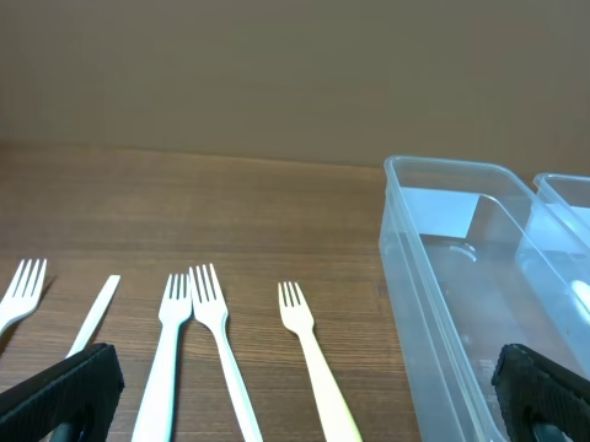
Prompt: Which of the containers near (x=434, y=283) and the forks near (x=213, y=314) sits nearer to my fingertips? Answer in JSON.
Response: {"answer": "containers"}

